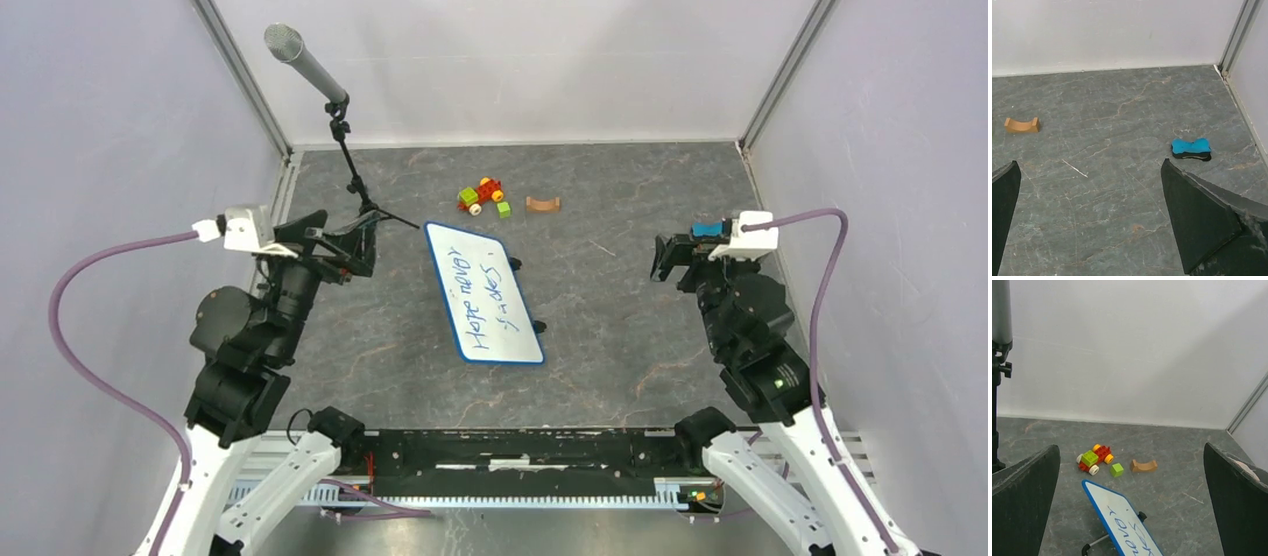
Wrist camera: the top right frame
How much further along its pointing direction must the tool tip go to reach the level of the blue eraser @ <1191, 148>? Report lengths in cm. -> About 21.3 cm.
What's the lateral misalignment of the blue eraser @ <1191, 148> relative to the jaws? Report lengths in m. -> 0.196 m right.
